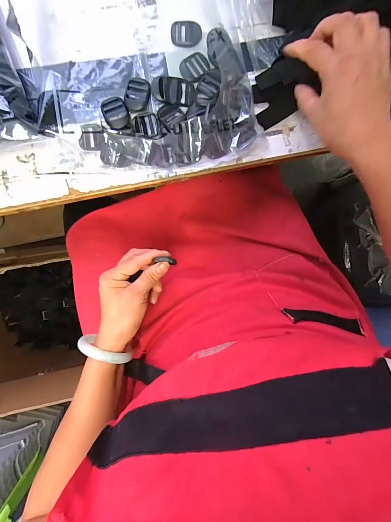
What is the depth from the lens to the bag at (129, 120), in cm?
32.0
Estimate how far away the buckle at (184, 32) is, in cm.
33.0
